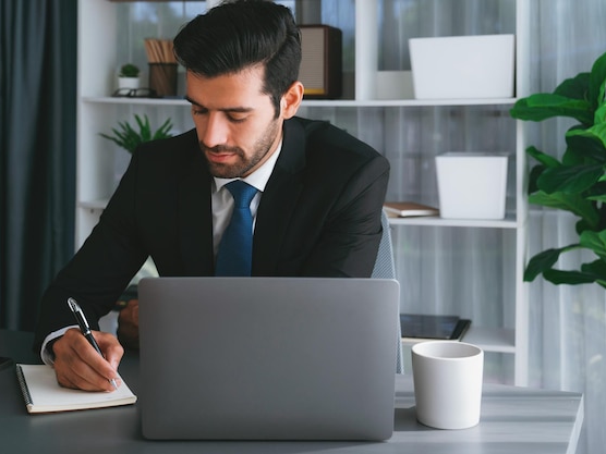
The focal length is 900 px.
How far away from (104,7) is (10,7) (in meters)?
0.33

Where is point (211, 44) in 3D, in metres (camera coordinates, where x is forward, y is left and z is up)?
(1.68, 0.17, 0.34)

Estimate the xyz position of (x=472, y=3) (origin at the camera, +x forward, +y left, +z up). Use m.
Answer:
(2.99, -0.56, 0.74)

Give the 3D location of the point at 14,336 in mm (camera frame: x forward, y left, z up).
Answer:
(1740, 562, -215)

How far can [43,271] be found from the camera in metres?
3.29

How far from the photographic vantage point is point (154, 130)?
3409 mm

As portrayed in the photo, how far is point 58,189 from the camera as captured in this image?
3.28m

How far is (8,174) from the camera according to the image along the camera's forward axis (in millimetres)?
3219

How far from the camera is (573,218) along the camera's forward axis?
2939 millimetres

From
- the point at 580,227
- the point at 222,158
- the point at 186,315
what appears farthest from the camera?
the point at 580,227

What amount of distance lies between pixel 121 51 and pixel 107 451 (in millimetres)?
2491

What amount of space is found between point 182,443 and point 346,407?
221 mm

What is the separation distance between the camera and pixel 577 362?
9.87 feet

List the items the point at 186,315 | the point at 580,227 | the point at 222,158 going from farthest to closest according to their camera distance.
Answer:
the point at 580,227 > the point at 222,158 > the point at 186,315

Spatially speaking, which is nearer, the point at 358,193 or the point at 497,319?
the point at 358,193

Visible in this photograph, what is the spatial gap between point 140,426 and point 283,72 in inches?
32.2

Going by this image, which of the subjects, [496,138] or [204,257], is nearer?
[204,257]

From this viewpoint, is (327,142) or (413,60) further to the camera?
(413,60)

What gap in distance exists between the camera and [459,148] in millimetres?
3045

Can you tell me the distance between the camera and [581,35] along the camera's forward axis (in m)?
2.87

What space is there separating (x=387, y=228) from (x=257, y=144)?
1.08ft

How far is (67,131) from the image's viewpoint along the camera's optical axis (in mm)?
3368

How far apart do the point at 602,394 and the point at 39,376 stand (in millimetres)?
2109
